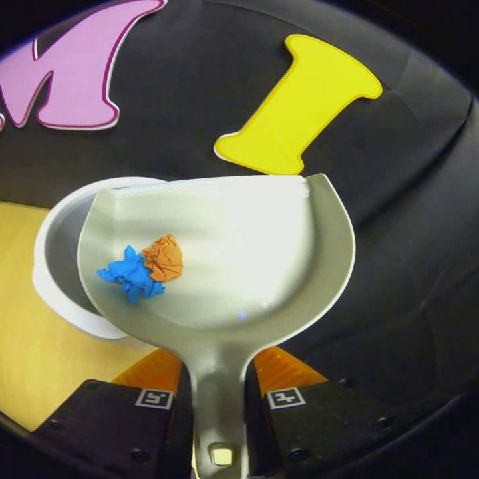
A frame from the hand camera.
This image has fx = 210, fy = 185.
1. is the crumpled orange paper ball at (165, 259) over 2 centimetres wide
yes
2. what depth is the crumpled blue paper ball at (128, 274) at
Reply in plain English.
I'd estimate 15.1 centimetres.
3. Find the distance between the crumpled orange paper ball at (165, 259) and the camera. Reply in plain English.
15.9 centimetres.
